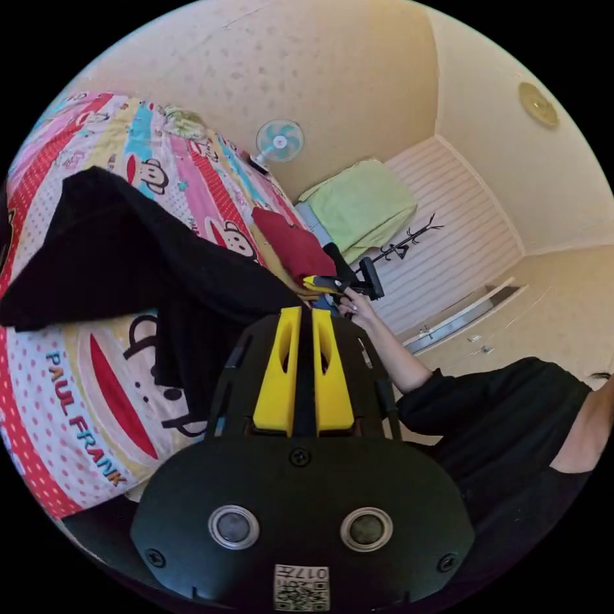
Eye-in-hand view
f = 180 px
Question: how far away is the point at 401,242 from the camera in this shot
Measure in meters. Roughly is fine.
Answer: About 2.12 meters

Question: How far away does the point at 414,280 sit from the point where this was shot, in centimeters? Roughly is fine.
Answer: About 219 centimeters

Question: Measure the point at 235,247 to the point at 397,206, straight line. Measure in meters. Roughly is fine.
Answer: About 2.17 meters

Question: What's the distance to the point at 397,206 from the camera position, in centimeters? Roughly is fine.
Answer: About 193 centimeters

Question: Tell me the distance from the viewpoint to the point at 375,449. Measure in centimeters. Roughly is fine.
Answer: About 5 centimeters

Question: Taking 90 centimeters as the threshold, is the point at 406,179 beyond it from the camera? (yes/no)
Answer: Yes

